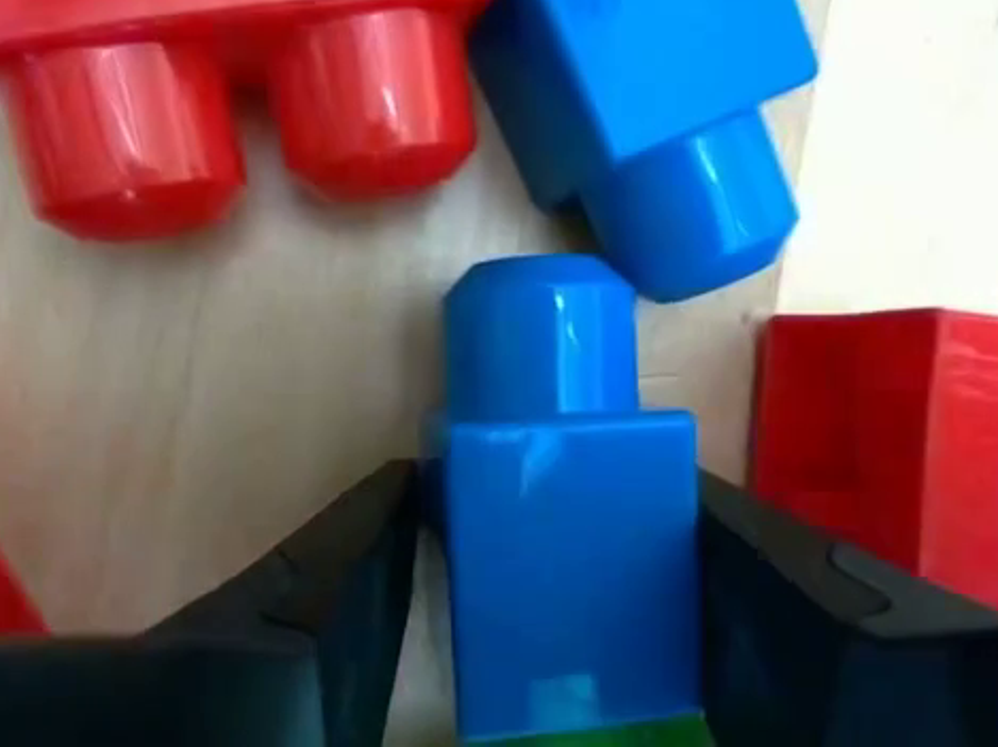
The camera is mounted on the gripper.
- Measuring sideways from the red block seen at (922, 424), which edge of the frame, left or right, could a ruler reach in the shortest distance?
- right
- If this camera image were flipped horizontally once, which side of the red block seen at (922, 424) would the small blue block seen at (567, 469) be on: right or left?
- right
